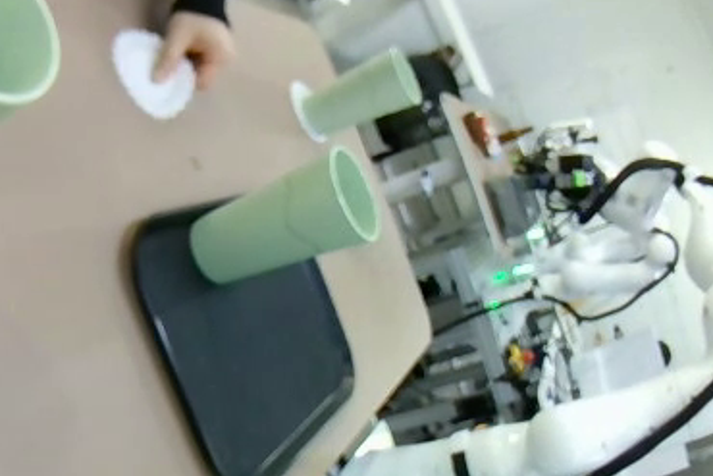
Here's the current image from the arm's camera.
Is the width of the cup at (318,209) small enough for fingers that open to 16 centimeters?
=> Yes.
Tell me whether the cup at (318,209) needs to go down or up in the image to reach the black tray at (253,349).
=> Down.
